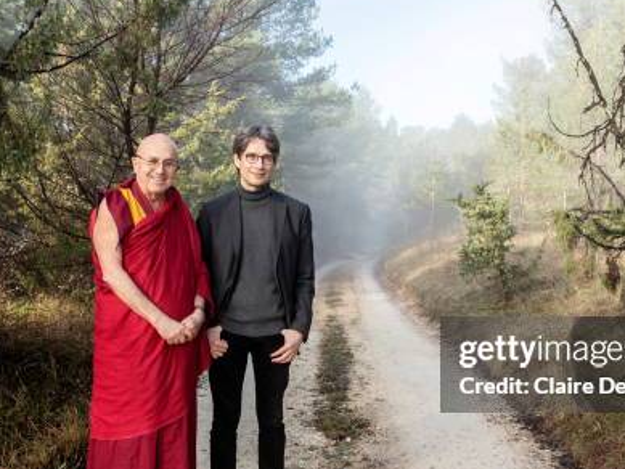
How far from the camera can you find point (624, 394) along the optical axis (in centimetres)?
522

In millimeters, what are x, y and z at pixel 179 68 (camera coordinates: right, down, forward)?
(-1551, -1944, 7182)

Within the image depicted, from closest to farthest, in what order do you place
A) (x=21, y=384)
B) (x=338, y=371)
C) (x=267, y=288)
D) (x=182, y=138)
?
1. (x=267, y=288)
2. (x=21, y=384)
3. (x=338, y=371)
4. (x=182, y=138)

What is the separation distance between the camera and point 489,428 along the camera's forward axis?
5418 mm

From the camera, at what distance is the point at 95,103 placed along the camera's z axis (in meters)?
6.98

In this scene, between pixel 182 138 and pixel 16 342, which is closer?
pixel 16 342

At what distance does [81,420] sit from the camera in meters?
4.62

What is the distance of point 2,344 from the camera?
220 inches

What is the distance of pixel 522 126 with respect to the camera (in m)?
27.6

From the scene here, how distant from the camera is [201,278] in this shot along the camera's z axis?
3368 mm

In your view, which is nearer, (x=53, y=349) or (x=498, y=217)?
(x=53, y=349)

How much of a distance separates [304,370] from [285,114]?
21.7 m

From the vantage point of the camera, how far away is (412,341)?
9868 millimetres

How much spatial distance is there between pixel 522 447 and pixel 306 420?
202cm

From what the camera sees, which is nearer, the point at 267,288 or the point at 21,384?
the point at 267,288

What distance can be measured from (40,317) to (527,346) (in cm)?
597

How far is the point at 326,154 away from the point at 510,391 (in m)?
32.6

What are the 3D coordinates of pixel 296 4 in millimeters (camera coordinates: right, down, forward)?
(-554, -8448, 22277)

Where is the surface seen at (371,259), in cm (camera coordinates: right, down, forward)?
(423, 177, 4177)

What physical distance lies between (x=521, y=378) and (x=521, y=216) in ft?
83.0

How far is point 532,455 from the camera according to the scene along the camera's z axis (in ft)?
15.5

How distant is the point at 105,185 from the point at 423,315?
775 centimetres

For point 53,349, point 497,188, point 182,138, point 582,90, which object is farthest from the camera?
point 497,188
